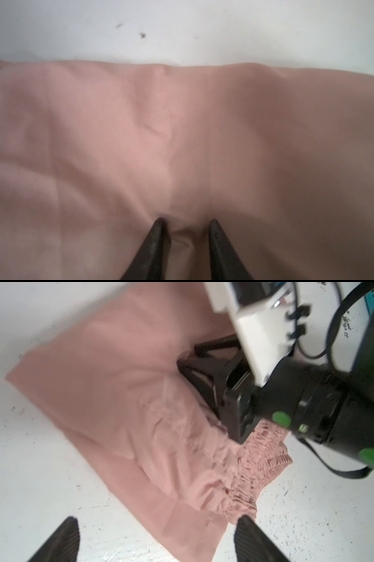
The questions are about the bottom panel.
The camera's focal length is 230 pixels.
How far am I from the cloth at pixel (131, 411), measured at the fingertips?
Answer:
around 14.2 centimeters
